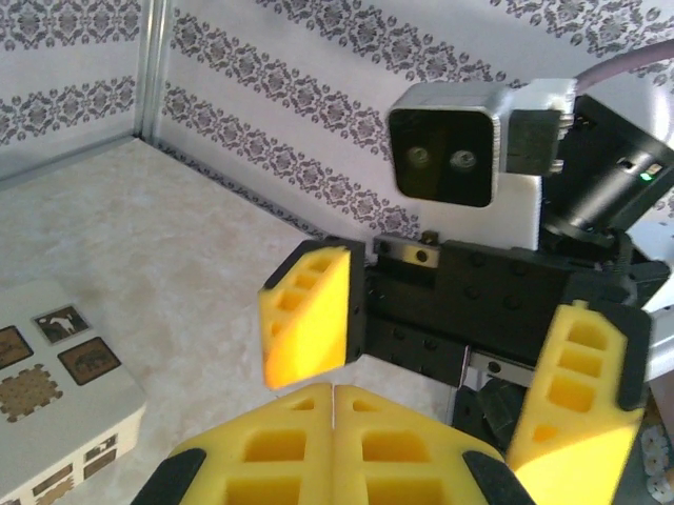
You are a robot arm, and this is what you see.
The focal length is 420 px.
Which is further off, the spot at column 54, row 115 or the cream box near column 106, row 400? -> the spot at column 54, row 115
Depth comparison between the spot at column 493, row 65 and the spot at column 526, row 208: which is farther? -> the spot at column 493, row 65
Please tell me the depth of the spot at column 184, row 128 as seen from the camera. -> about 83.5 cm
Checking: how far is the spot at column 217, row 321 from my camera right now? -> about 55.6 cm
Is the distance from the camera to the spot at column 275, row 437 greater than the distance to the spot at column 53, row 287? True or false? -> false
